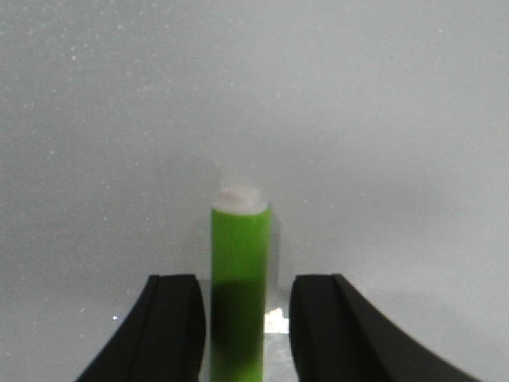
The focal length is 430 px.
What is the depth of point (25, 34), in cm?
11.3
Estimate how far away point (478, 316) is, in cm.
13.4
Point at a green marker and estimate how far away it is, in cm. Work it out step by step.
Pixel: (240, 215)
Edges: (212, 299), (264, 300)
Span in the image = √((264 - 212)² + (300 - 299)²) = 52 px
Actual span ≈ 1.4 cm
Distance from the camera = focal length × actual span / span in the image = 430 × 1.4 / 52 = 11.6 cm
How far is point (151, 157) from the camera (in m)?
0.120
